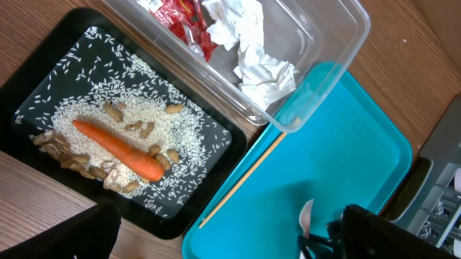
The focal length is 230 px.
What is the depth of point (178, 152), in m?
0.345
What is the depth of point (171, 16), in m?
0.303
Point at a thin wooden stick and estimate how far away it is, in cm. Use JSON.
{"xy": [250, 171], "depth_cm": 38.1}
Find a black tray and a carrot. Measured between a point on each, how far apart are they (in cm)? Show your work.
Black tray: pixel (82, 18), depth ≈ 28.1 cm
Carrot: pixel (141, 162), depth ≈ 30.7 cm
Offset across the image ≈ 19.0 cm
Depth offset = 30.7 - 28.1 = 2.6 cm
Straight-line distance = √(offset across the image² + depth offset²) = √(19.0² + 2.6²) = 19.2 cm
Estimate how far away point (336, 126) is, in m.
0.420
